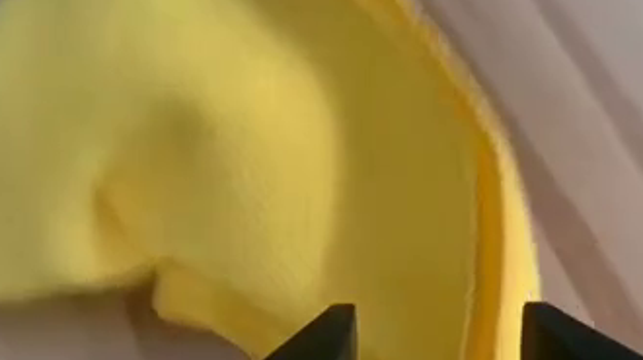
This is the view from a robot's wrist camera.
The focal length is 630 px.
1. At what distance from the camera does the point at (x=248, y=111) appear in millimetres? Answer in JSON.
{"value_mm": 161}
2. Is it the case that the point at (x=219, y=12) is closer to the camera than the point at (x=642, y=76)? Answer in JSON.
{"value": true}
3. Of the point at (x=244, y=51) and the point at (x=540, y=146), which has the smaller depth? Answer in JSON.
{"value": "point at (x=244, y=51)"}
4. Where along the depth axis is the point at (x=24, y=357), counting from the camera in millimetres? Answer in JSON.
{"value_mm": 202}
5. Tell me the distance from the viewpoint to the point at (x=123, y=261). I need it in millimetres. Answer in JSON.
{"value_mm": 184}
